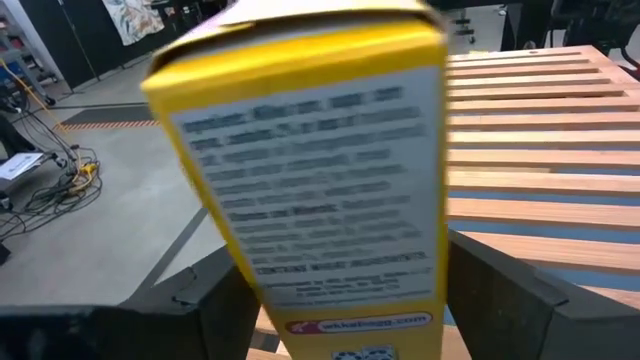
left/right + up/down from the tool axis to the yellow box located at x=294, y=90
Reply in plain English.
1.4 centimetres to the left and 5.2 centimetres up to line up with the yellow box located at x=294, y=90.
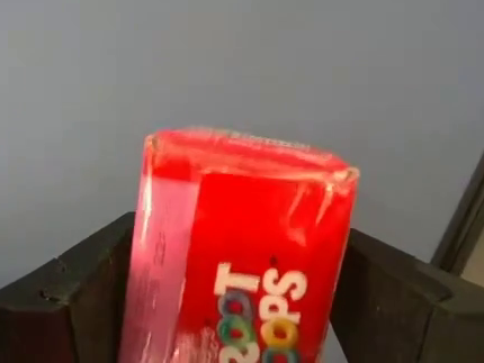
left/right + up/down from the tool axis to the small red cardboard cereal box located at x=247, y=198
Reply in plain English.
0.0 centimetres to the right and 2.6 centimetres up to line up with the small red cardboard cereal box located at x=247, y=198.
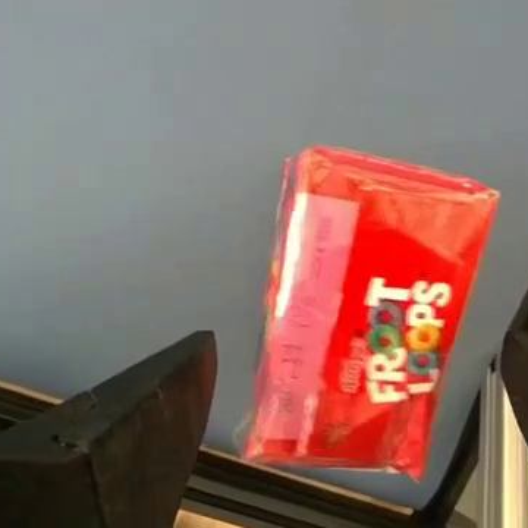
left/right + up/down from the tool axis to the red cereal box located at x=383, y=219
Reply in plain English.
0.3 centimetres to the right and 3.2 centimetres up to line up with the red cereal box located at x=383, y=219.
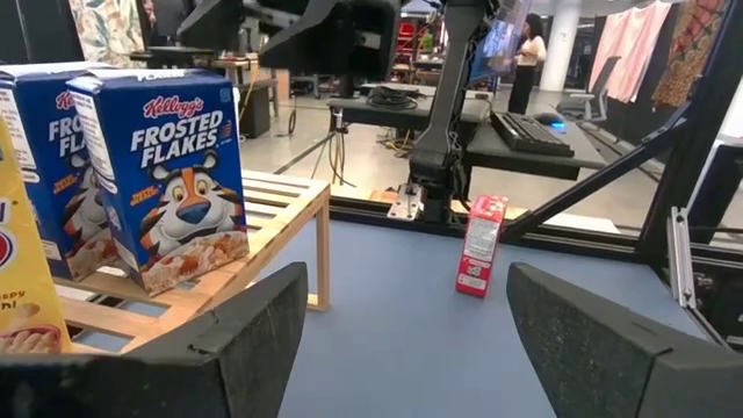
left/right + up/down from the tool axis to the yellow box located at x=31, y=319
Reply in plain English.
14.6 centimetres to the left and 3.5 centimetres down to line up with the yellow box located at x=31, y=319.
